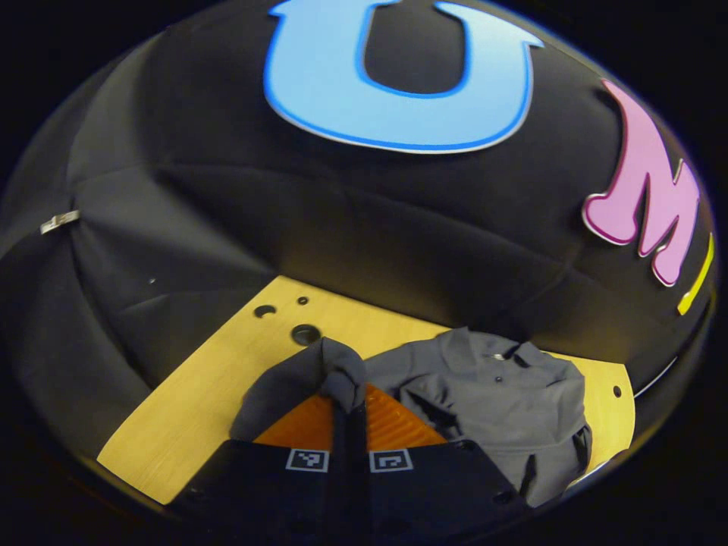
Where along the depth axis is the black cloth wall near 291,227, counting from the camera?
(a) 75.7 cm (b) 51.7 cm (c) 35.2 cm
c
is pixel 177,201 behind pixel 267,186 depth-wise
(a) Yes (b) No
a
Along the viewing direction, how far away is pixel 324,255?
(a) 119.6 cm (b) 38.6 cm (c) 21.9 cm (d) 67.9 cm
b
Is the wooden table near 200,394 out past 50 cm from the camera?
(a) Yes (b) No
b
